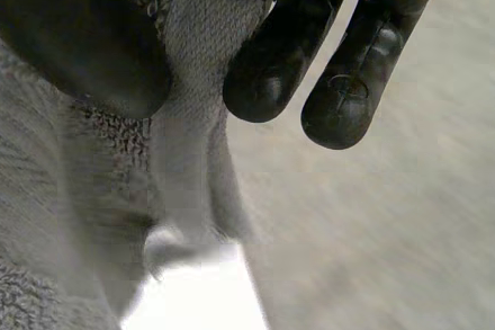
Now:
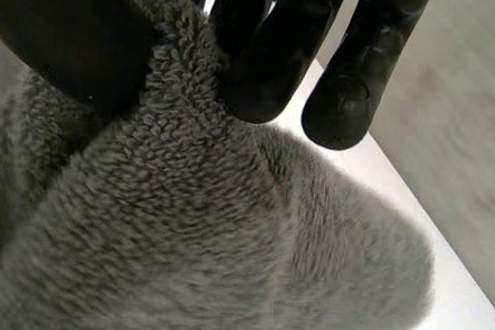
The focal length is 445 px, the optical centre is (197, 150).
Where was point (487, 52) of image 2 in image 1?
[405, 273]
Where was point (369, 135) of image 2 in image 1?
[264, 323]
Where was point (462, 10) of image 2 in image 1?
[389, 218]
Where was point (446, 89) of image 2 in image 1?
[355, 299]
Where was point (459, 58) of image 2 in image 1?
[376, 269]
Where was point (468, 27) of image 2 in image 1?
[391, 238]
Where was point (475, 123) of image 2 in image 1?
out of view
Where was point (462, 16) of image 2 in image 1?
[388, 224]
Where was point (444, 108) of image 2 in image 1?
[350, 320]
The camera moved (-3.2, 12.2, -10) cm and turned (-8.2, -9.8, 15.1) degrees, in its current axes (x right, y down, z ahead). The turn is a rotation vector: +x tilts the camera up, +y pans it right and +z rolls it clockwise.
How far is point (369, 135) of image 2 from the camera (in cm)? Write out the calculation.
Match in image 1: (264, 323)
Lens distortion: small
With the camera's turn undone = (264, 323) rotated by (8.2, 9.8, -15.1) degrees = (375, 227)
Disparity in y = 227 - 135 = 92 px
Pixels from centre = 227 - 150 = 77 px
Depth = (focal length * move down - pixels from centre * move ahead) / disparity = (445 * 12.2 - 77 * (-10)) / 92 = (5429 - (-770)) / 92 = 6199 / 92 = 67.4 cm
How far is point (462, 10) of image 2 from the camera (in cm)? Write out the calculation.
Match in image 1: (389, 218)
Lens distortion: small
With the camera's turn undone = (389, 218) rotated by (8.2, 9.8, -15.1) degrees = (490, 90)
Disparity in y = 90 - 10 = 80 px
Pixels from centre = 90 - 150 = -60 px
Depth = (focal length * move down - pixels from centre * move ahead) / disparity = (445 * 12.2 - (-60) * (-10)) / 80 = (5429 - 600) / 80 = 4829 / 80 = 60.4 cm
